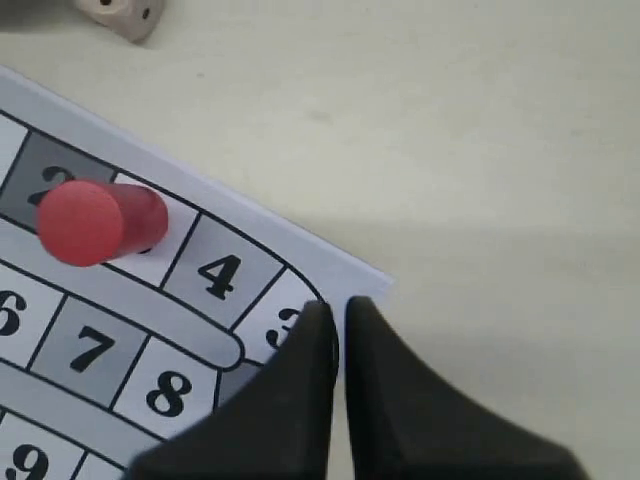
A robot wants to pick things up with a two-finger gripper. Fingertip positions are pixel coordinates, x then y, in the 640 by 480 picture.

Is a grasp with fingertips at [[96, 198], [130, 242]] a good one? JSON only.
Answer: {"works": false, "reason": "too_narrow"}

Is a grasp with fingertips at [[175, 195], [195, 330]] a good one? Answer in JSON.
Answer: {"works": false, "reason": "slips"}

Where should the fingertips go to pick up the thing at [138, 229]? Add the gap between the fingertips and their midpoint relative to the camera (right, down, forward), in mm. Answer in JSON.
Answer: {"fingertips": [[104, 158], [122, 282]], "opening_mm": 56, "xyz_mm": [-91, 0, 220]}

